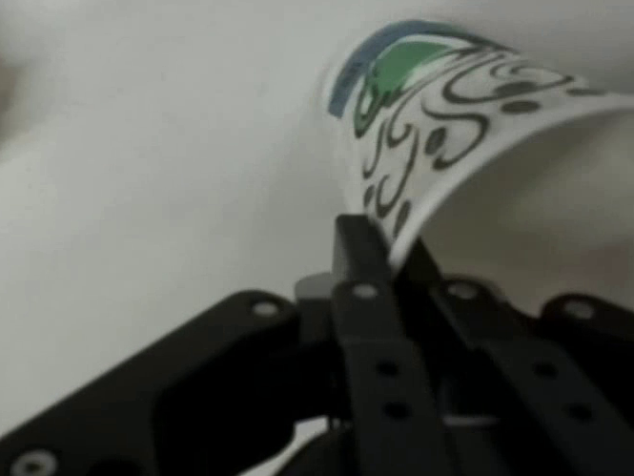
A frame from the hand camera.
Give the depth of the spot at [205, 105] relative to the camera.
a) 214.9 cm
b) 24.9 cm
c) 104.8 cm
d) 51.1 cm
b) 24.9 cm
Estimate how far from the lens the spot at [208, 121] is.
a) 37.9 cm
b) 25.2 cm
b) 25.2 cm
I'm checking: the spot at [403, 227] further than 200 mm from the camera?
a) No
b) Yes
a) No
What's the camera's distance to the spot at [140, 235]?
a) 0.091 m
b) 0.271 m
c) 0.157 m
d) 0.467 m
b) 0.271 m
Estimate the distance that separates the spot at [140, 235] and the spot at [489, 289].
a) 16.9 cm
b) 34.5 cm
a) 16.9 cm
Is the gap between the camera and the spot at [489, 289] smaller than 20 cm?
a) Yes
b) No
a) Yes
